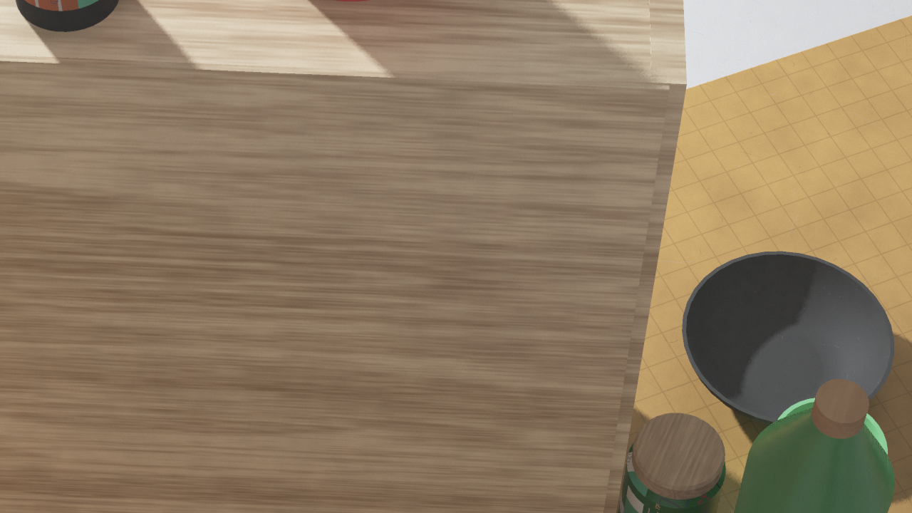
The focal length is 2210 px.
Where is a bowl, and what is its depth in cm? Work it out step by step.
Position in the image: (784, 332)
Endpoints: (688, 356), (883, 309)
Size in pixels = sqrt((883 - 688)^2 + (356 - 309)^2) = 201 px
Real size ≈ 15.0 cm
Depth = focal length * real size / size in pixels = 2210 * 15.0 / 201 = 164.9 cm
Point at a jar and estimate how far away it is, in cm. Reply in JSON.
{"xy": [674, 467], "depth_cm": 144.9}
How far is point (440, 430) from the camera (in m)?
1.331
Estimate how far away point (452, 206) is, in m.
1.160
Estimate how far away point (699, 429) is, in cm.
146.8
